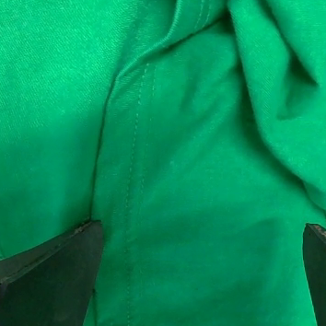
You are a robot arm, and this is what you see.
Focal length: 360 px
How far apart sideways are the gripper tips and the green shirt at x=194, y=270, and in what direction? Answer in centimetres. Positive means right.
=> -0.3
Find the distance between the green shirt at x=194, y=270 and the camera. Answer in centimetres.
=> 16.2
